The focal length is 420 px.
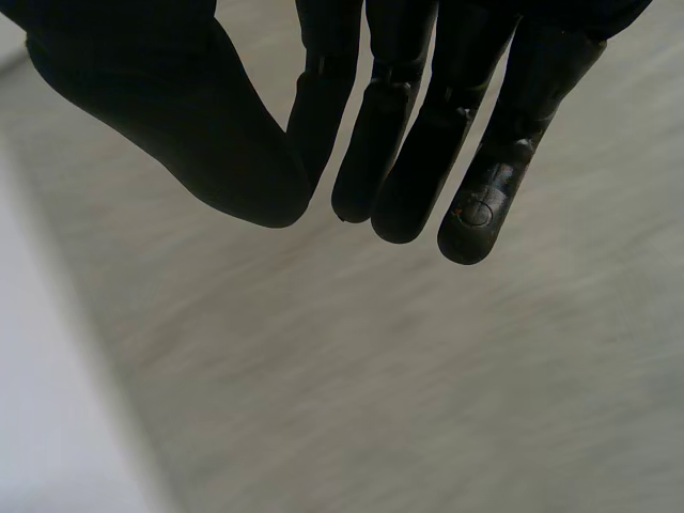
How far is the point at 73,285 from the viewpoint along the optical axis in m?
0.63

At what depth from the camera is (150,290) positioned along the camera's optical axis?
24.12 inches

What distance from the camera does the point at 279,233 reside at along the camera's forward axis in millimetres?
612

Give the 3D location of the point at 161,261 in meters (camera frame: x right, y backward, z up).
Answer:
(-0.261, -0.622, -0.012)

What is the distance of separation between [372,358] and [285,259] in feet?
0.60

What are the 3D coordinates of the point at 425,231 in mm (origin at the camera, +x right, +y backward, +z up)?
(123, -591, 30)

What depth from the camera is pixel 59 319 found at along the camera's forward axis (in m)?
0.58

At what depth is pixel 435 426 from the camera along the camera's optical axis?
1.710 feet

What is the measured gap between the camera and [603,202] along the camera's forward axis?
1.850ft

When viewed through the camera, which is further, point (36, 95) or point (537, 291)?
point (36, 95)

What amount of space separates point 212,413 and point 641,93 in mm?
746

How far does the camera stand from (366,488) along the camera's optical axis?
20.18 inches

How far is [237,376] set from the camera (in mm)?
566

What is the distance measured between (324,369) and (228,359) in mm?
133

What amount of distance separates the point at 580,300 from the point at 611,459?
18.7 cm

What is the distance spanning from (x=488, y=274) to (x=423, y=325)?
0.11 m

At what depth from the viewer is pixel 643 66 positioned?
1.984ft

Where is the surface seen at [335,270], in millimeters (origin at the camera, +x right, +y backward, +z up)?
(-4, -589, -25)

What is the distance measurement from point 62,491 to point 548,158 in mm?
702

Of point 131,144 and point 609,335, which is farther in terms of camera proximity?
point 131,144
